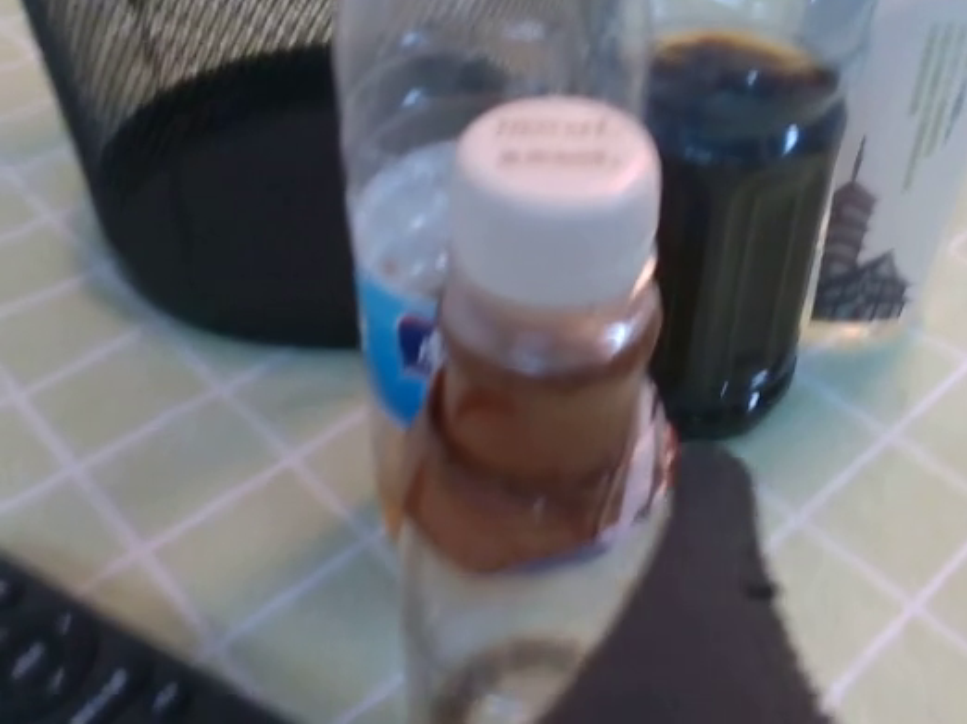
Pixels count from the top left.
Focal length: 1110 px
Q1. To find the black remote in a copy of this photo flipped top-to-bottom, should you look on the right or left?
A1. left

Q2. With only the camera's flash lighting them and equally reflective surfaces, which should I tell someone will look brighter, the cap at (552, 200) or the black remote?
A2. the cap

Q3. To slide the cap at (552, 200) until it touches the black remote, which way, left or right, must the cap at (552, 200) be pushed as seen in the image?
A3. left

